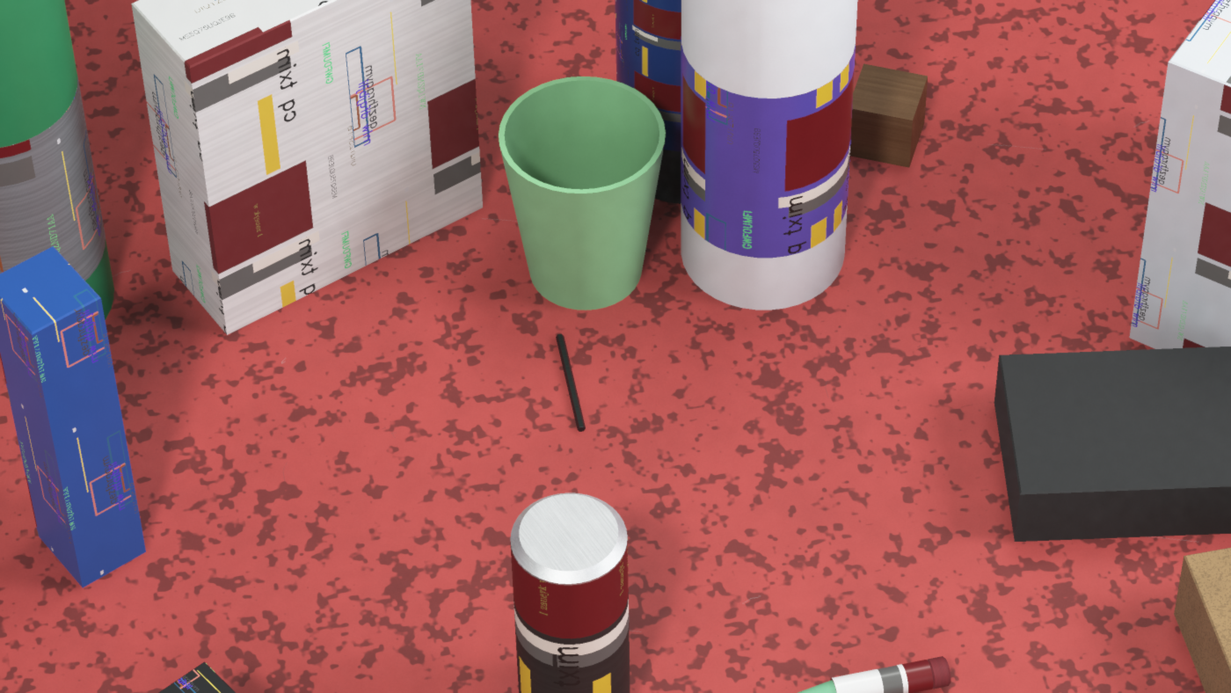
Give the depth of the cup at column 583, row 151 relative to the camera. Answer: 1.88 meters
Give the depth of point column 89, row 421 relative to the camera. Answer: 1.68 meters
Give the depth of the box at column 68, row 417 relative to the camera. Answer: 1.67 meters
Give the depth of point column 581, row 559 relative to the camera. Answer: 1.59 meters
Give the depth of point column 1113, row 264 relative to the camera. Answer: 1.89 meters
Give the depth of point column 90, row 430 relative to the camera. Answer: 1.68 meters
Along the viewing direction, how far away is point column 6, row 413? Answer: 1.83 meters
